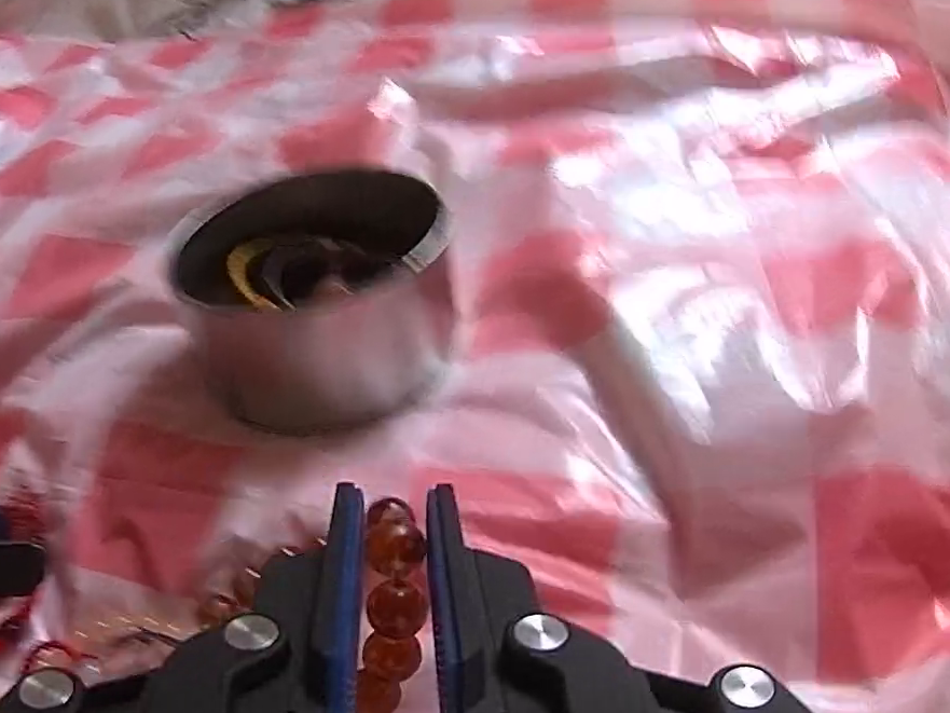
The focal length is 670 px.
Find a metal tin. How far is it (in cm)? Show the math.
Position in the image: (334, 364)
Edges: (186, 324), (452, 281)
Size in pixels = √((452 - 186)² + (324 - 281)²) = 269 px
Real size ≈ 8.6 cm
Depth = focal length × real size / size in pixels = 670 × 8.6 / 269 = 21.4 cm
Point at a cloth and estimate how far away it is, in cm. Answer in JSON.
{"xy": [850, 373], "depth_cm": 16.2}
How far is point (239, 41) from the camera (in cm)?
52.2
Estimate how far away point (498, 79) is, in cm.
34.1
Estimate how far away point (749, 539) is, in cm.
14.8
